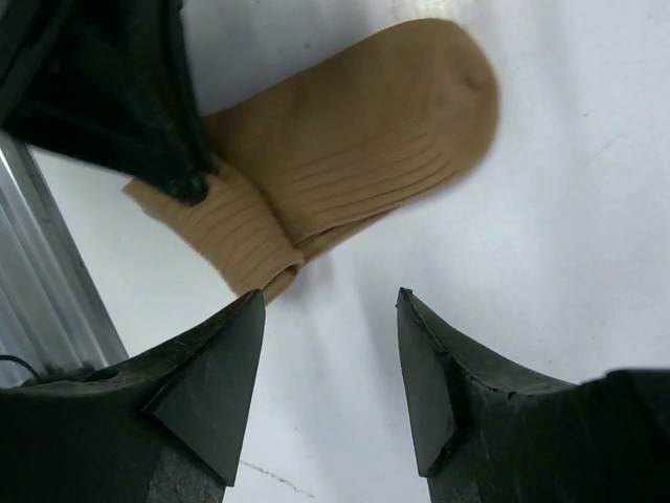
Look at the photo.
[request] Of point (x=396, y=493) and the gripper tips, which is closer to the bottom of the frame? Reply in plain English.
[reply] Point (x=396, y=493) is closer to the bottom edge than the gripper tips.
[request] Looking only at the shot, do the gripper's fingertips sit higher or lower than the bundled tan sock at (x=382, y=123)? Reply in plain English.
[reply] The gripper's fingertips are lower in the shot.
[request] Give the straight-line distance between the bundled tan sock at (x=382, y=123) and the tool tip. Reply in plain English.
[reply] Around 9.3 cm, I'd say.
